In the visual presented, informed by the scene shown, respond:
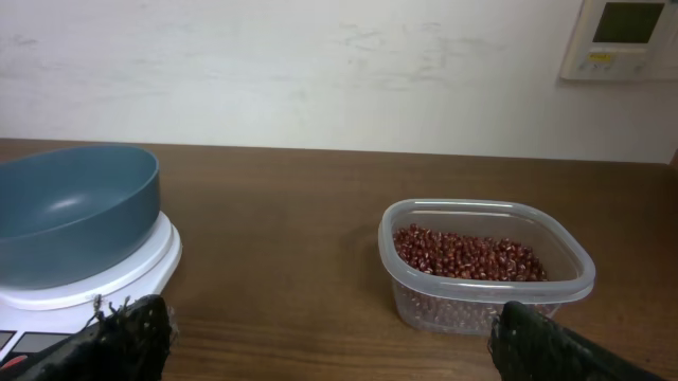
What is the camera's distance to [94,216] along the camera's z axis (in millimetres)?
248

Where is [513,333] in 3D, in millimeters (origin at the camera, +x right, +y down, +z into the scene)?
(45, 37, 87)

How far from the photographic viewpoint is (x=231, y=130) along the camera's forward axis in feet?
2.04

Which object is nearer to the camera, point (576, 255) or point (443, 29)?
point (576, 255)

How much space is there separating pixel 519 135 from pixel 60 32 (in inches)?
30.94

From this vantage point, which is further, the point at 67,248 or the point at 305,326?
the point at 305,326

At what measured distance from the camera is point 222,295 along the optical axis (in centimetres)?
32.1

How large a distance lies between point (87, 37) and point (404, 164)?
1.834 feet

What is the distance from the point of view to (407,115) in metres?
0.59

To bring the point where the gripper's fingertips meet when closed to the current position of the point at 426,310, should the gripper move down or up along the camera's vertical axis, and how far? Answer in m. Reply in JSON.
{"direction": "down", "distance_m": 0.061}

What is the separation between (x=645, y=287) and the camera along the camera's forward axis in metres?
0.34

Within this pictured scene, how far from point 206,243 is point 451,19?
0.47m

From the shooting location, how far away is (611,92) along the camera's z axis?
0.56m

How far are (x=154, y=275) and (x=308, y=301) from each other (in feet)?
0.47

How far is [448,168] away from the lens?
572 mm

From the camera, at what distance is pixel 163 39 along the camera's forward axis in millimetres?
550

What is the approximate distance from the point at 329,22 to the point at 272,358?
47.0cm

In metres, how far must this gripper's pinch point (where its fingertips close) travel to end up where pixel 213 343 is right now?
0.23

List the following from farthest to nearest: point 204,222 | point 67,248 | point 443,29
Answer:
point 443,29, point 204,222, point 67,248

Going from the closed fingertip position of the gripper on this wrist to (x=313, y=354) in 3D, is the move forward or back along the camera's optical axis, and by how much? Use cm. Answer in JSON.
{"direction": "forward", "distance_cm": 17.7}

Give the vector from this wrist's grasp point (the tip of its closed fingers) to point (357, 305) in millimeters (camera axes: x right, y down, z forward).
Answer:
(20, 71, 221)

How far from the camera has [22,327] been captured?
0.26m

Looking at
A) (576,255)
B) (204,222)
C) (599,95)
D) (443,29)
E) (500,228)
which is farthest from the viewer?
(599,95)

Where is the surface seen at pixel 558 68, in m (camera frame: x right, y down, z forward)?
(0.354, -0.194, 0.542)

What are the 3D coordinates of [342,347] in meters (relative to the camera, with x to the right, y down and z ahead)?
(0.005, 0.128, 0.277)

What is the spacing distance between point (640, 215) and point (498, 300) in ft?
1.23

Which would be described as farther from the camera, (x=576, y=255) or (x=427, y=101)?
(x=427, y=101)
